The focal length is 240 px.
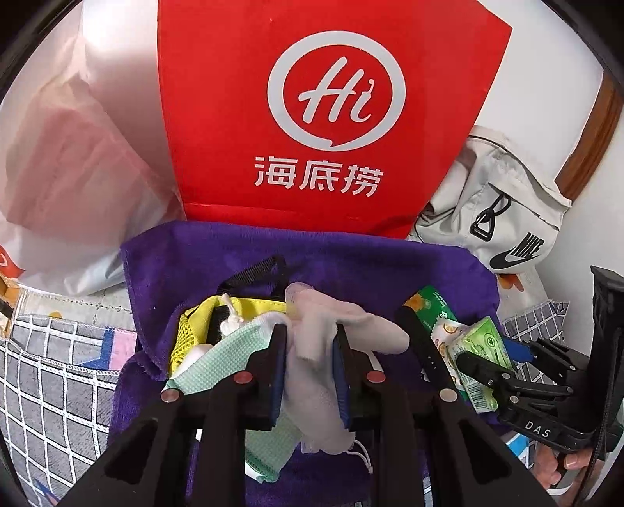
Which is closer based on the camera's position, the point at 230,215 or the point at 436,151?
the point at 436,151

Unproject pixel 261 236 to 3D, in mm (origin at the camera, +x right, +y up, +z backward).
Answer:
(-39, 29, -199)

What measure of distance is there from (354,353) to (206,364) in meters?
0.067

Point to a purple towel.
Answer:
[351, 265]

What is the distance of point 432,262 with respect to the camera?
23.6 cm

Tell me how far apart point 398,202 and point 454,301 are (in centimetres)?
12.7

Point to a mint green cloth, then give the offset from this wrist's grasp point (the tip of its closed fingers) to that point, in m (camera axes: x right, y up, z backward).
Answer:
(218, 359), offset (-0.040, -0.005, 0.032)

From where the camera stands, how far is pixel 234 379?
0.075 meters

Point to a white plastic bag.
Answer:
[70,176]

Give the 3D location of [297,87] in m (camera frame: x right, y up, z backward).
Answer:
(-0.006, 0.107, -0.109)

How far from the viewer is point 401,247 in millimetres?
225

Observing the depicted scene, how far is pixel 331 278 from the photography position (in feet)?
0.726

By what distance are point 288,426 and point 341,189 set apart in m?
0.164

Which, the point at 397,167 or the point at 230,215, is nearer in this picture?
the point at 397,167

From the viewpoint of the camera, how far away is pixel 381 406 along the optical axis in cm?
6.2

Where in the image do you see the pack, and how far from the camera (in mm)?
(480, 347), 157 mm

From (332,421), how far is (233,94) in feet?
0.587

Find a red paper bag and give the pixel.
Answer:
(332, 117)

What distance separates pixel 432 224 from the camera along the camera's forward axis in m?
0.266

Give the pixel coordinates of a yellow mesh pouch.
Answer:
(195,324)

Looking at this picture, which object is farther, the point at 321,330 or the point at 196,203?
the point at 196,203

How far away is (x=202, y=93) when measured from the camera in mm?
105

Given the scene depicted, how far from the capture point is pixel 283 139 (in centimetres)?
14.0
